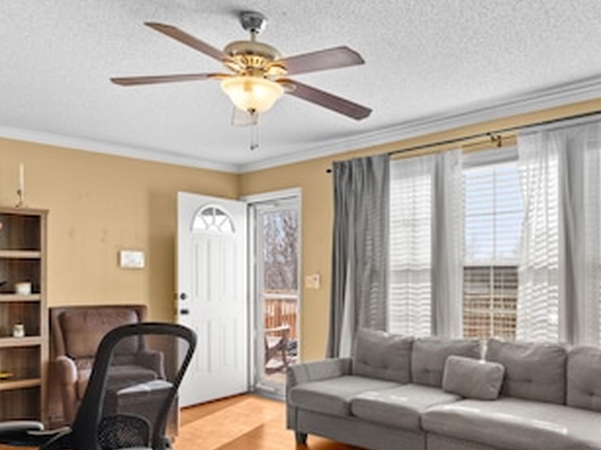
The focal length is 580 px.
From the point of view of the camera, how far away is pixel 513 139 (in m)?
4.21

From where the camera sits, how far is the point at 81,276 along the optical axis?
19.2 ft

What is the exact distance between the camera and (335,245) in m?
5.39

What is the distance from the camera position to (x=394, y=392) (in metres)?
4.02

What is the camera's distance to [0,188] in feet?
18.4

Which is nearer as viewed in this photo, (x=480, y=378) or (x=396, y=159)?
(x=480, y=378)

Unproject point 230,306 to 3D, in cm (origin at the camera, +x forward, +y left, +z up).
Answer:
(643, 71, -89)

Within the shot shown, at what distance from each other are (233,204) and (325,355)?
2005mm

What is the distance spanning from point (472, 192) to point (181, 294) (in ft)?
10.3

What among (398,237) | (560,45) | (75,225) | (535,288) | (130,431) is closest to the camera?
(130,431)

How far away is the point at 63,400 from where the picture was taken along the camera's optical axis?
16.6 feet

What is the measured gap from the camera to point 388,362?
4524 mm

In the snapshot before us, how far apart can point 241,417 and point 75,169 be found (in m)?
2.75

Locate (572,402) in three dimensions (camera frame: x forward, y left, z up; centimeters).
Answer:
(330, -170, -111)

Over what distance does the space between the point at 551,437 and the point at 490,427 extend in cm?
38

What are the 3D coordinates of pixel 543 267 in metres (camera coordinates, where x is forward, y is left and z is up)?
(3.83, -1.71, -0.29)

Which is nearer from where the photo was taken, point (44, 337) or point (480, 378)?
point (480, 378)

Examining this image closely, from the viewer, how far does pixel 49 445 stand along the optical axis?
1.96 meters

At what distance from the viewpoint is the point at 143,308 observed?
5.95 metres

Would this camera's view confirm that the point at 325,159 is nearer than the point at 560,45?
No

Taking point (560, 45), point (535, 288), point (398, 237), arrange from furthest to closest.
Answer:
point (398, 237), point (535, 288), point (560, 45)

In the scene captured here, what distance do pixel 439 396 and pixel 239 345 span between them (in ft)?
10.0

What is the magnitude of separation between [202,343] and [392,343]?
231cm
